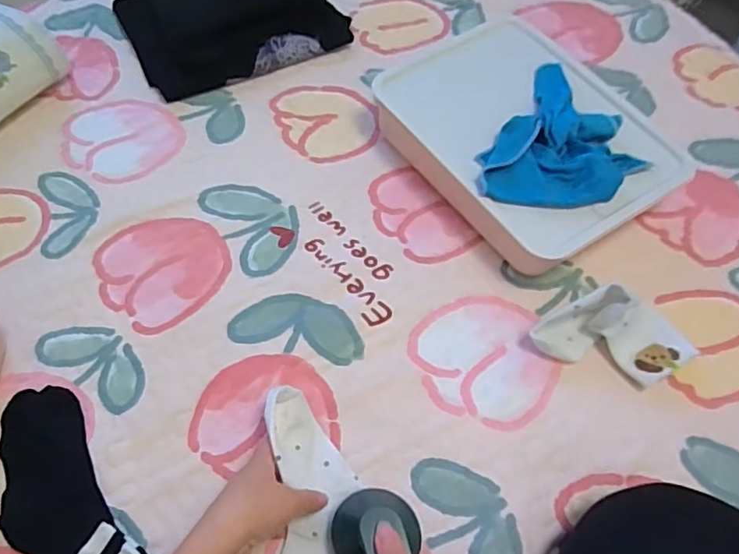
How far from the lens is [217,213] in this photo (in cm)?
65.2

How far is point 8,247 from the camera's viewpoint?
1.933 ft

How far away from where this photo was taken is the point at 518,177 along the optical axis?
62.7 cm

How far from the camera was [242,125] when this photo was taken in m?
0.727

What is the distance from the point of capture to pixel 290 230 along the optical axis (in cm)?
65.3

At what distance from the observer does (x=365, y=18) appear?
851 mm

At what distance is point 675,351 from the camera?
1.990 feet

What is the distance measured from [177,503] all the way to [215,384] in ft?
0.385

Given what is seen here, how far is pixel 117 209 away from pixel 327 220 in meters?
0.251

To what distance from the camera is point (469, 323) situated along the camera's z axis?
0.615 m

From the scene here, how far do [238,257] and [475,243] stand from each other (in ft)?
0.885

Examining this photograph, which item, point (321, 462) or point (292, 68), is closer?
point (321, 462)

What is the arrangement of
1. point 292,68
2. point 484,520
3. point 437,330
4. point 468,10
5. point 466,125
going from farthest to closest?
1. point 468,10
2. point 292,68
3. point 466,125
4. point 437,330
5. point 484,520

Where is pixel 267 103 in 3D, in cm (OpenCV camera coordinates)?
(-14.0, -23.1, 74.9)

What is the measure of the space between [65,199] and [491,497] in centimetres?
56.9

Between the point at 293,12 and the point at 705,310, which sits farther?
the point at 293,12

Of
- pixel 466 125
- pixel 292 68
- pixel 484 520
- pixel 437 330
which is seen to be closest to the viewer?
pixel 484 520

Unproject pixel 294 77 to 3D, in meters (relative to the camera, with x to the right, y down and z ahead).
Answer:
(-0.108, -0.271, 0.771)

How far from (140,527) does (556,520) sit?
1.214 feet

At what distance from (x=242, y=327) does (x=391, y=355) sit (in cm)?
15.9

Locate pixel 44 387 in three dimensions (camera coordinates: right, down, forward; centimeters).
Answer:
(-32.0, 10.9, 50.3)

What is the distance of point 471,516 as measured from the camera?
509 mm

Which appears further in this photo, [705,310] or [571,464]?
[705,310]
